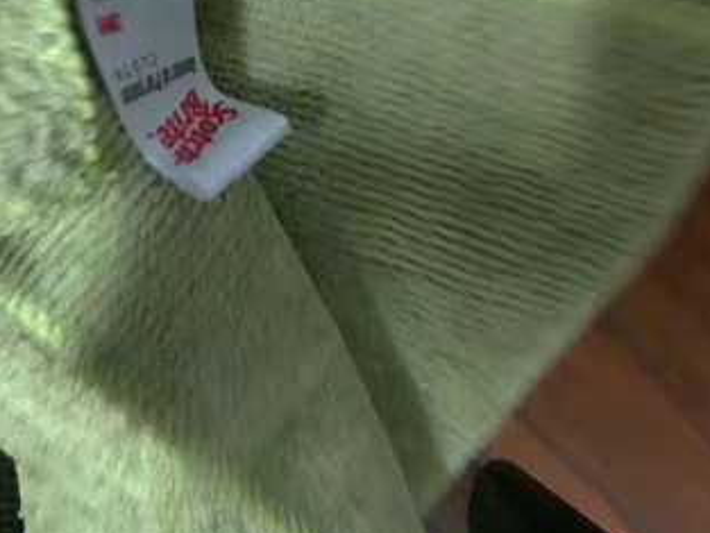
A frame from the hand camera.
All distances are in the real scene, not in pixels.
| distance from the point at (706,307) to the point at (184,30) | 11.8 centimetres |
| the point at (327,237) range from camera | 13.7 centimetres |
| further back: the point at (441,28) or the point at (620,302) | the point at (620,302) |
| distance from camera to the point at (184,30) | 11.2 centimetres |
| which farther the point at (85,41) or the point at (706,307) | the point at (706,307) |
